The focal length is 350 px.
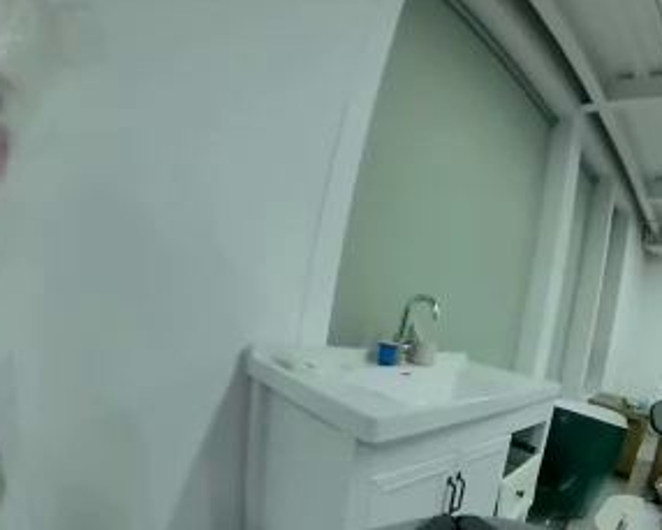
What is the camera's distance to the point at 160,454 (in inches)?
32.76

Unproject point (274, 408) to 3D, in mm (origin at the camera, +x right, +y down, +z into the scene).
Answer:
(-154, 347, 848)

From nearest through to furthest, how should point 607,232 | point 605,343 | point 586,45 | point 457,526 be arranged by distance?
point 457,526 → point 586,45 → point 607,232 → point 605,343

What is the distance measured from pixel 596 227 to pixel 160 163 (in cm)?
319.1

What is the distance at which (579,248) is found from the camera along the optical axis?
255.5 centimetres

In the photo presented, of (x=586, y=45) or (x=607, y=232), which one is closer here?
(x=586, y=45)

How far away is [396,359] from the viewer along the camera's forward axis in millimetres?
1143

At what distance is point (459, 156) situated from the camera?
1.632 meters

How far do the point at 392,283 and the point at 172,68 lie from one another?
1.012 meters

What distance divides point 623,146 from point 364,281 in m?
2.667

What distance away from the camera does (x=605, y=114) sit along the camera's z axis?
204.2 centimetres

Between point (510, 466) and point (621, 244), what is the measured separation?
3289 millimetres

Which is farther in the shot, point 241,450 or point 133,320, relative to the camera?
point 241,450

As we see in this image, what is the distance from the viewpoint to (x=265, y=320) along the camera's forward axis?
39.35 inches

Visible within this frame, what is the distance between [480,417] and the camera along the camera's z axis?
761 mm

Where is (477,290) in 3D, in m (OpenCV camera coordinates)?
(0.773, 0.118, 1.757)

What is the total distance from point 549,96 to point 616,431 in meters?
2.166

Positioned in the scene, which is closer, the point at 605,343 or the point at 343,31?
the point at 343,31

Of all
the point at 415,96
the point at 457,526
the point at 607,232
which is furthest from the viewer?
the point at 607,232

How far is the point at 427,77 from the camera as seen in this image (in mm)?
1482

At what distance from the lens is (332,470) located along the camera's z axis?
1.985 feet

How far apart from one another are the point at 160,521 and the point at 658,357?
5.241 m

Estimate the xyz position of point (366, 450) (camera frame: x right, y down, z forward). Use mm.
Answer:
(49, 324, 564)
